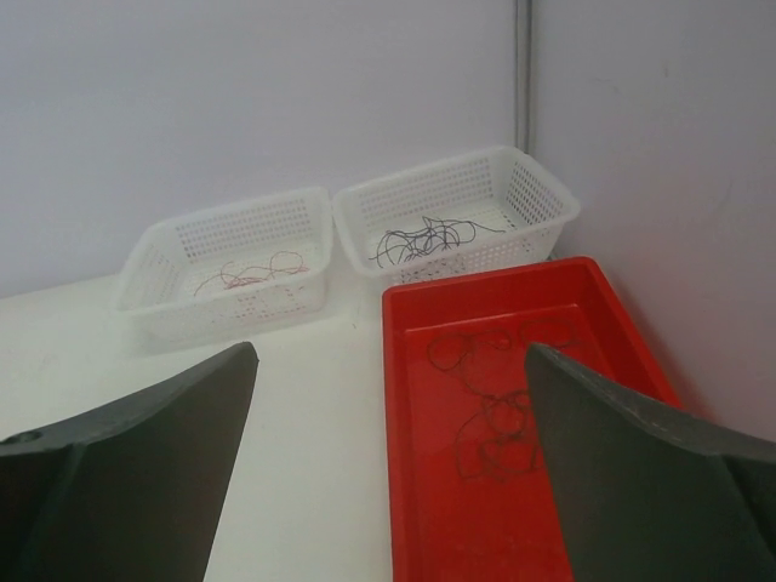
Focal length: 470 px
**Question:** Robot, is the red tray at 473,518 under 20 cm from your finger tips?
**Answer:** no

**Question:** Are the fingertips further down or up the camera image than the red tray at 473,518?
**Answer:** up

